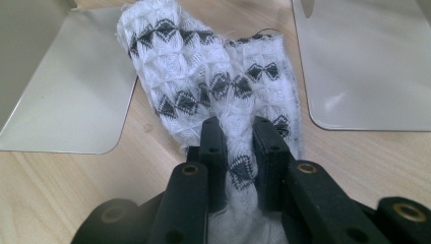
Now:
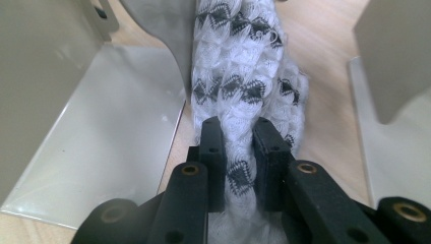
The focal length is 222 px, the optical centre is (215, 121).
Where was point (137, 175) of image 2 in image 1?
[109, 104]
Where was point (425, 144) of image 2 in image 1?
[357, 41]
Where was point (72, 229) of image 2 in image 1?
[56, 152]
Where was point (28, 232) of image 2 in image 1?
[19, 160]
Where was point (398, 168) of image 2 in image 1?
[335, 62]
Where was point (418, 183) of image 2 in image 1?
[351, 70]
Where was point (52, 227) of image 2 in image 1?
[38, 153]
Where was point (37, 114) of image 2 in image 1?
[12, 66]
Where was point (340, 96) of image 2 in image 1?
[284, 17]
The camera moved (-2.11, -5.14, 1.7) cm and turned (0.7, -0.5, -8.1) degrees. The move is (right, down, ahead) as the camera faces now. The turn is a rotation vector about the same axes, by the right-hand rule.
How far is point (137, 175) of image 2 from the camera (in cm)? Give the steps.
Same point in image 1: (109, 104)
Lens distortion: small
Without the rotation = (109, 104) rotated by (-0.7, 0.5, 8.1) degrees = (115, 92)
Shift in y = 92 − 175 = -83 px
Pixels from centre = 92 − 121 = -29 px
Depth = (focal length × move down − pixels from centre × move ahead) ÷ shift = (222 × (-5.14) − (-29) × 1.7) ÷ (-83) = (-1141.08 − (-49.3)) ÷ (-83) = -1091.78 ÷ (-83) = 13.2 cm
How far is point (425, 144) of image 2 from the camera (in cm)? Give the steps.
Same point in image 1: (357, 41)
Lens distortion: small
Without the rotation = (357, 41) rotated by (-0.7, 0.5, 8.1) degrees = (369, 65)
Shift in y = 65 − 144 = -79 px
Pixels from centre = 65 − 121 = -56 px
Depth = (focal length × move down − pixels from centre × move ahead) ÷ shift = (222 × (-5.14) − (-56) × 1.7) ÷ (-79) = (-1141.08 − (-95.2)) ÷ (-79) = -1045.88 ÷ (-79) = 13.2 cm
